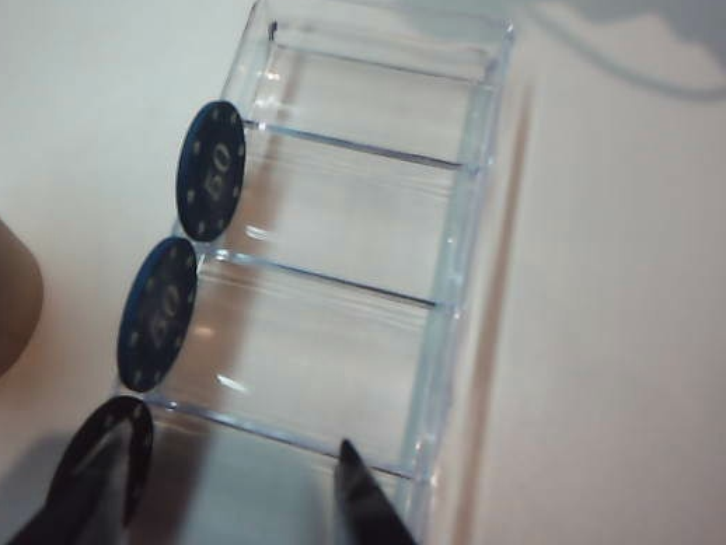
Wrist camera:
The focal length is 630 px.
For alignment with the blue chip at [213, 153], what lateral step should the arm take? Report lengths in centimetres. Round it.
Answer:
Probably 1 centimetre to the left.
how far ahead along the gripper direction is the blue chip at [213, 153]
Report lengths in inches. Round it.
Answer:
3 inches ahead.
